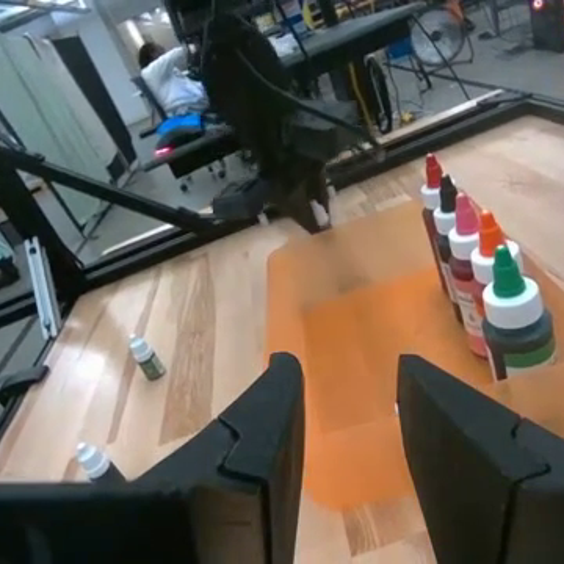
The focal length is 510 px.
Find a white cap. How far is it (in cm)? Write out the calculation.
Position in the image: (514, 312)
Opposite edges: (484, 310), (541, 299)
Size in pixels = √((541 - 484)² + (310 - 299)²) = 58 px
True size ≈ 2.7 cm
Distance from the camera = focal length · true size / size in pixels = 510 · 2.7 / 58 = 23.7 cm
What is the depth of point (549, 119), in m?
0.69
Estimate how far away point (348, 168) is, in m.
0.76
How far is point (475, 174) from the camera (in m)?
0.63
